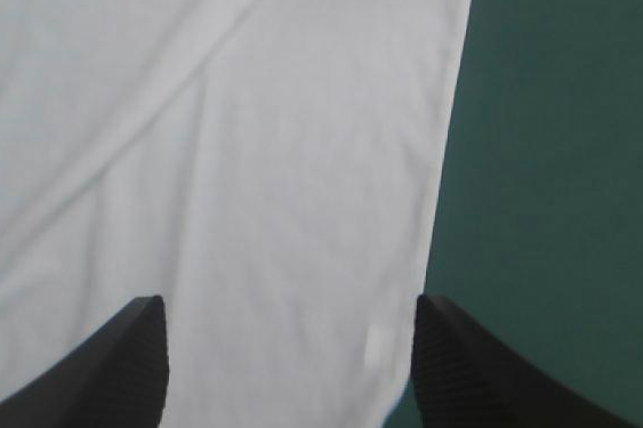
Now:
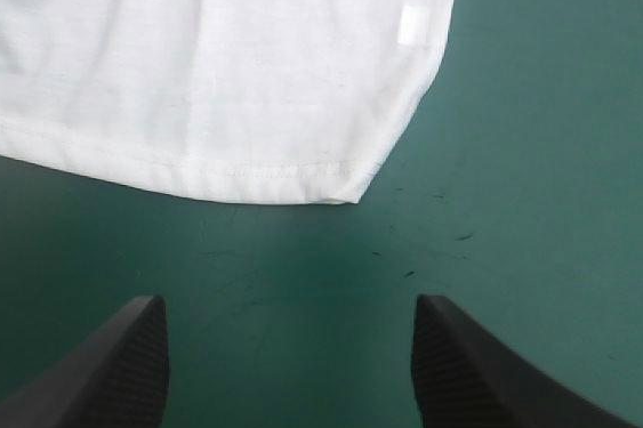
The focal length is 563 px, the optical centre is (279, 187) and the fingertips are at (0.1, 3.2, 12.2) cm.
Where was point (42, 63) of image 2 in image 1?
[7, 366]
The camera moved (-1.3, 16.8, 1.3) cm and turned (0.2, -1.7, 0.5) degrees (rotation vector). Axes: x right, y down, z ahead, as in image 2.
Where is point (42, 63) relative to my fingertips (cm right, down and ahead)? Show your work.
Match in image 1: (7, 366)
Lens distortion: small
With the camera's turn undone = (7, 366) rotated by (-0.2, 1.7, -0.5) degrees = (29, 368)
Shift in y = 368 − 63 = 305 px
Pixels from centre = 368 − 187 = 181 px
Depth = (focal length × move down − pixels from centre × move ahead) ÷ shift = (563 × 16.8 − 181 × 1.3) ÷ 305 = (9458.4 − 235.3) ÷ 305 = 9223.1 ÷ 305 = 30.2 cm
Right of the camera = (x − centre x) × depth ÷ focal length = (42 − 279) × 30.2 ÷ 563 = -12.7 cm
Down from the camera = (y − centre y) × depth ÷ focal length = (63 − 187) × 30.2 ÷ 563 = -6.7 cm
From the fingertips = (right, down, depth) − fingertips = (-12.7, -6.7, 30.2) − (0.1, 3.2, 12.2) = (-12.8, -9.9, 18.0) cm
Between the fingers? no
